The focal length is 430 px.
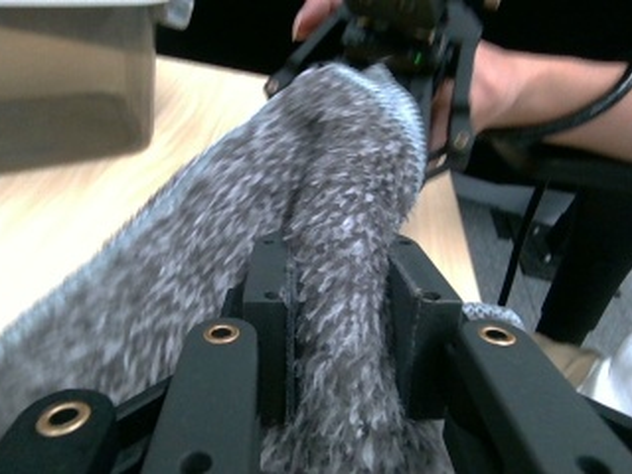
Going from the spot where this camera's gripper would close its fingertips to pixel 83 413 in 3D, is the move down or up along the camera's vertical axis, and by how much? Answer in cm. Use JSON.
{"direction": "down", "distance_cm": 1.7}

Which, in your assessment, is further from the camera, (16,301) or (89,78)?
(89,78)

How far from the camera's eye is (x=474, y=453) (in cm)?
6.8

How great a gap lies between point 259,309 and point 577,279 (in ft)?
1.666

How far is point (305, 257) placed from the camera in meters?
0.093

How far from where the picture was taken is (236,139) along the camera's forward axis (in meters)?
0.145

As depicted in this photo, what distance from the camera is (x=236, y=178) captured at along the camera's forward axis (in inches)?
4.95

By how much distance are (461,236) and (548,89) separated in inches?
4.71

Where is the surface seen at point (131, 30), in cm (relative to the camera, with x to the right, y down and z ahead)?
(-12.8, -14.3, 28.9)

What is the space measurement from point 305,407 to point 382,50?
180 millimetres

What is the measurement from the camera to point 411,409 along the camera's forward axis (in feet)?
0.273

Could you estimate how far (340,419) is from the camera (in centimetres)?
7.6

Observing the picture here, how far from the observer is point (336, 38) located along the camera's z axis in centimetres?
22.6

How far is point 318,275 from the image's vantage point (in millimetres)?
89

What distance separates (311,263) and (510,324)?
0.039 metres

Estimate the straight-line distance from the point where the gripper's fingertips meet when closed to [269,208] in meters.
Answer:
0.023

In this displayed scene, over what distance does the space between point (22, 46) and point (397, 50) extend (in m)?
0.229

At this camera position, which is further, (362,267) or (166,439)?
(362,267)

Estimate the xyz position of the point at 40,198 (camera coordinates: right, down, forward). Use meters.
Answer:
(-0.195, -0.027, 0.291)

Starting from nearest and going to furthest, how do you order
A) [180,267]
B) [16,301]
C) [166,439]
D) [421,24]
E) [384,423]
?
[166,439]
[384,423]
[180,267]
[421,24]
[16,301]

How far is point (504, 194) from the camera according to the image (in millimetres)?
1531

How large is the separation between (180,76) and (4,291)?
0.326m

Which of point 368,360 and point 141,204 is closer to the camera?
point 368,360

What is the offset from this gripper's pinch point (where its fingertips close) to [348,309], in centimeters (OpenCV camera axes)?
(0.3, 0.7, -2.9)

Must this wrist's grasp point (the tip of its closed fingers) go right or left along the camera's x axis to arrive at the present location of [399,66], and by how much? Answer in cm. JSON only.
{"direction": "right", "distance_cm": 3.6}

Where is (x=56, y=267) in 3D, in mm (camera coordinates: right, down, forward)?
(-156, 18, 249)

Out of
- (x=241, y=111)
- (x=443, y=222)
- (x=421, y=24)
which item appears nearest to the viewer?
(x=421, y=24)
